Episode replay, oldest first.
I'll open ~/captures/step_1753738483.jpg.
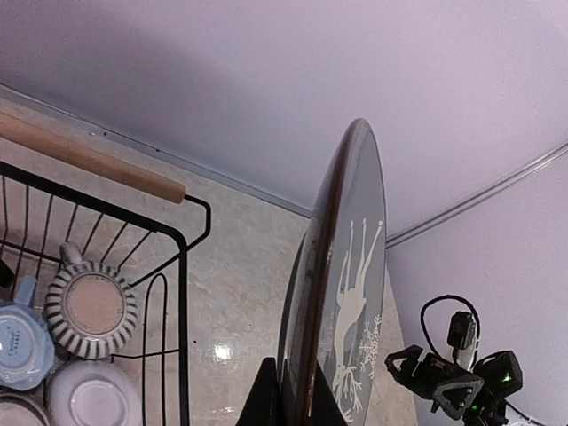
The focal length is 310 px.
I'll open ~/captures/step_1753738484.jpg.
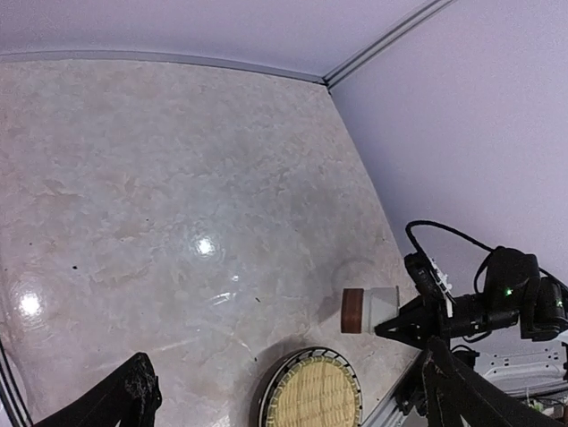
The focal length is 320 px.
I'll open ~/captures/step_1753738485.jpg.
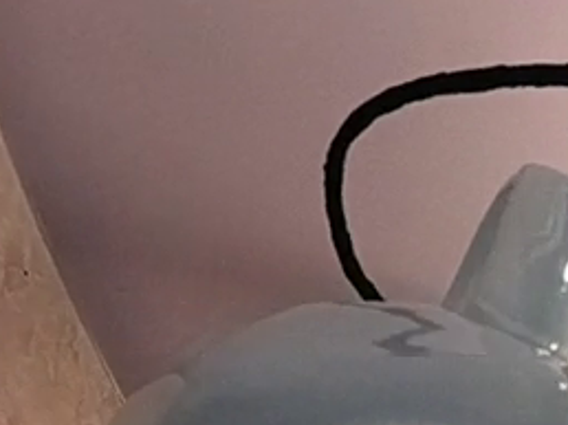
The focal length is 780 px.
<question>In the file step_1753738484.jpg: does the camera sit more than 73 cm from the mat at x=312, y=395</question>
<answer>no</answer>
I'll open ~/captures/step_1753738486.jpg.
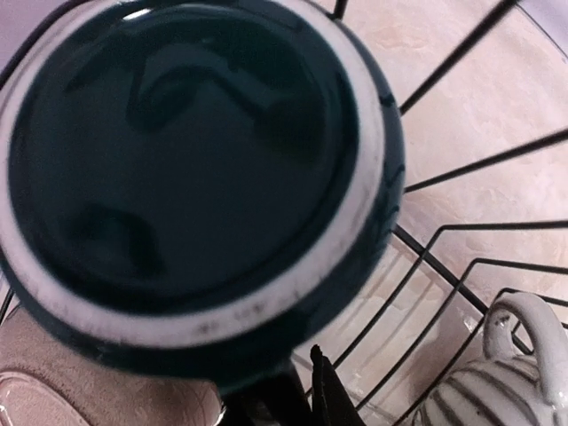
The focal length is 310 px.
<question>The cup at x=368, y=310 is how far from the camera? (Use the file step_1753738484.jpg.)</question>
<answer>about 41.0 cm</answer>
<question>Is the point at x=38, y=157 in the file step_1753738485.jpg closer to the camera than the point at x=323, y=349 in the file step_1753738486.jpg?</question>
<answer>no</answer>
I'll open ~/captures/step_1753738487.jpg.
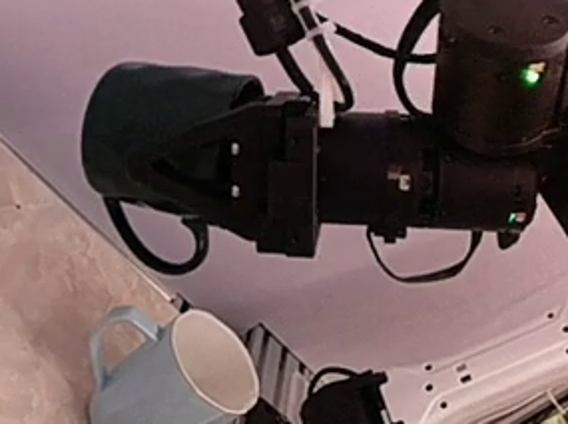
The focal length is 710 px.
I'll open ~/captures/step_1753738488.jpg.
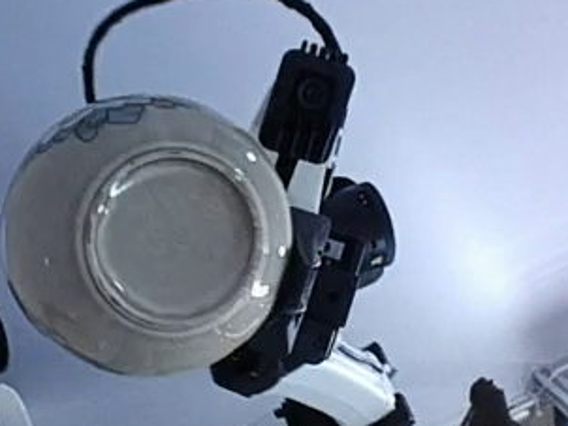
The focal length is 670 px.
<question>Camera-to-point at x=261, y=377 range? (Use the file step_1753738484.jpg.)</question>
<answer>about 38.4 cm</answer>
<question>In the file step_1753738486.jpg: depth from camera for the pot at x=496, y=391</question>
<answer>about 8.9 cm</answer>
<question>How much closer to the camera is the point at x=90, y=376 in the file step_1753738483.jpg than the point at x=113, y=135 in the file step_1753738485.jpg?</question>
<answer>48.4 cm</answer>
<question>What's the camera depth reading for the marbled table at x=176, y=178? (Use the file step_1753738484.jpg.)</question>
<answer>about 41.1 cm</answer>
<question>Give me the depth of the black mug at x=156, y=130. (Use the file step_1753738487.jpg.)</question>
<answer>about 33.9 cm</answer>
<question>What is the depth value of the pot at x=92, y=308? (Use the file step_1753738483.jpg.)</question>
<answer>about 24.4 cm</answer>
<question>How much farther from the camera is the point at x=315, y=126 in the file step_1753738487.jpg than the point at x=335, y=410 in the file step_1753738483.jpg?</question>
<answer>25.8 cm</answer>
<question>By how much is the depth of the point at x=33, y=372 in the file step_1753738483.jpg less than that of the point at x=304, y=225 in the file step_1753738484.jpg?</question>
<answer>37.9 cm</answer>
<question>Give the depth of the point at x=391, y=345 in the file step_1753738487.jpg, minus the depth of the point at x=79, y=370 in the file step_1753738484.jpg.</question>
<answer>54.4 cm</answer>
